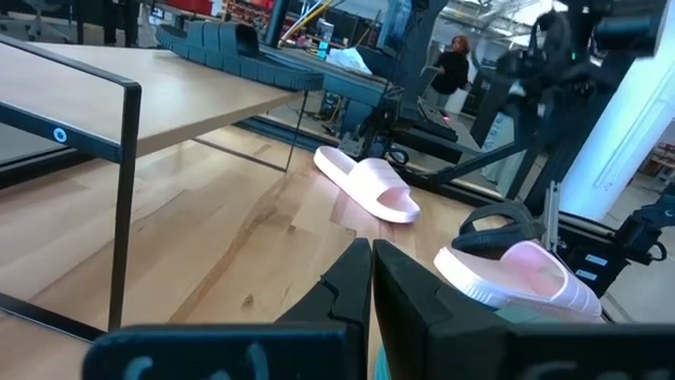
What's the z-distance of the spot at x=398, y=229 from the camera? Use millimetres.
549 mm

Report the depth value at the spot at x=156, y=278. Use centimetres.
31.5 cm

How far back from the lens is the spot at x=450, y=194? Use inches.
30.1 in

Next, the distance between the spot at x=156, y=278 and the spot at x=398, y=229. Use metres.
0.353 m

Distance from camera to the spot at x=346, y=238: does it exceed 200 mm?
Yes

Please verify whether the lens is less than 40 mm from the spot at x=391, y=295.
No

